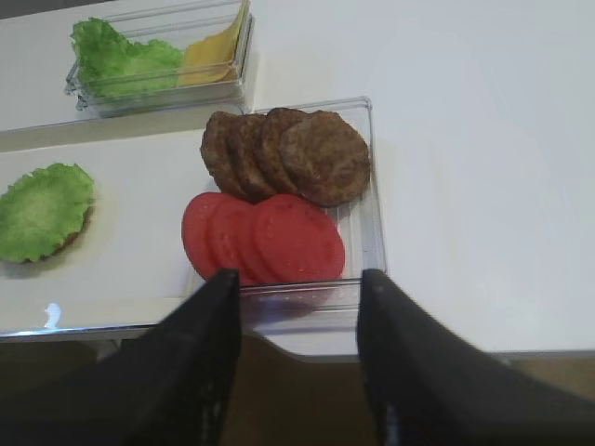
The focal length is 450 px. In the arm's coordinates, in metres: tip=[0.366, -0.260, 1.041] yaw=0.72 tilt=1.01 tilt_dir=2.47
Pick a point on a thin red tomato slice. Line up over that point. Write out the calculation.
Thin red tomato slice: pixel (298, 242)
Going straight down, the gripper lands at: (384, 435)
Offset right in the picture ≈ -0.051 m
Offset up in the picture ≈ 0.135 m
Picture right, in the arm's axes = (cos(yaw), sin(yaw)) = (cos(0.72), sin(0.72)) = (0.752, 0.659)
Picture up, in the arm's axes = (-sin(yaw), cos(yaw)) = (-0.659, 0.752)
Move = offset right × picture right + offset up × picture up = -0.051 × (0.752, 0.659) + 0.135 × (-0.659, 0.752) = (-0.127, 0.068) m
Goal = tip + move = (0.366, -0.260) + (-0.127, 0.068) = (0.239, -0.192) m
Distance to move = √((-0.127)² + 0.068²) = 0.144 m
Lined up to begin with (within 0.02 m)? 0.144 ≥ 0.02, so no
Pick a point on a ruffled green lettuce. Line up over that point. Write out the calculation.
Ruffled green lettuce: pixel (44, 208)
Going straight down, the gripper lands at: (384, 435)
Offset right in the picture ≈ -0.312 m
Offset up in the picture ≈ 0.210 m
Picture right, in the arm's axes = (cos(yaw), sin(yaw)) = (cos(0.72), sin(0.72)) = (0.752, 0.659)
Picture up, in the arm's axes = (-sin(yaw), cos(yaw)) = (-0.659, 0.752)
Move = offset right × picture right + offset up × picture up = -0.312 × (0.752, 0.659) + 0.210 × (-0.659, 0.752) = (-0.373, -0.048) m
Goal = tip + move = (0.366, -0.260) + (-0.373, -0.048) = (-0.007, -0.308) m
Distance to move = √((-0.373)² + (-0.048)²) = 0.376 m
Lined up to begin with (within 0.02 m)? 0.376 ≥ 0.02, so no
